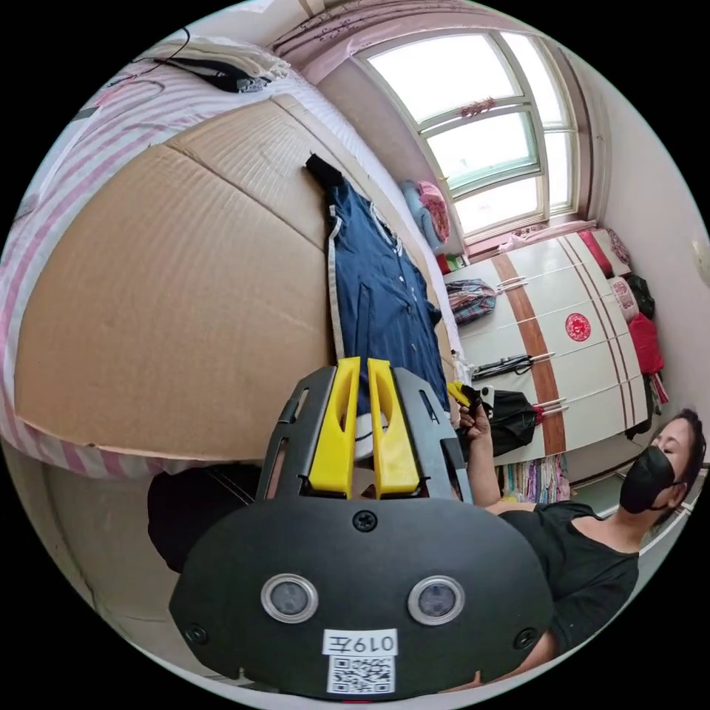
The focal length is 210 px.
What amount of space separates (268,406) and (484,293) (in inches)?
99.87

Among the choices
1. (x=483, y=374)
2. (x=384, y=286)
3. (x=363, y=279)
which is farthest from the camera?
(x=483, y=374)

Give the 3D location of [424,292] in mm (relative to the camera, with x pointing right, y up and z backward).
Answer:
(259, 266, -779)

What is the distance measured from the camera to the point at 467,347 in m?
2.22

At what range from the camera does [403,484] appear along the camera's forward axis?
2.43 inches

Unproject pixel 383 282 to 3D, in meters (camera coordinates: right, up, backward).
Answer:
(0.053, 0.164, -0.428)

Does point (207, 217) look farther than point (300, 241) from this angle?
No

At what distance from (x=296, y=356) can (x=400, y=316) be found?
31.6 cm

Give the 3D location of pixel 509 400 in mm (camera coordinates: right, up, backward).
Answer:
(1493, -405, -1729)

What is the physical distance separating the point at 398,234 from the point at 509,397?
6.161 ft

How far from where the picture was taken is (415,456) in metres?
0.07

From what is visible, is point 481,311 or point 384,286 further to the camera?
point 481,311

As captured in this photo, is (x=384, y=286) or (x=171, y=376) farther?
(x=384, y=286)

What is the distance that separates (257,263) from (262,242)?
0.03 metres

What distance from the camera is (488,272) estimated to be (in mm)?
2225

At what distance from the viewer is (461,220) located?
2.38 meters

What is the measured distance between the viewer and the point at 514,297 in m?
1.97

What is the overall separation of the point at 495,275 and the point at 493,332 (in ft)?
2.54

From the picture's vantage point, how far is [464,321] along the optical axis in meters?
2.20

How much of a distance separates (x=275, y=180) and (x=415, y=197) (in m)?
1.81

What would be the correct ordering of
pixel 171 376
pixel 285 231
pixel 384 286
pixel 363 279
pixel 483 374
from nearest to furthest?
1. pixel 171 376
2. pixel 285 231
3. pixel 363 279
4. pixel 384 286
5. pixel 483 374

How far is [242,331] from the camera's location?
15.2 cm

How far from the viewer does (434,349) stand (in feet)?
2.19
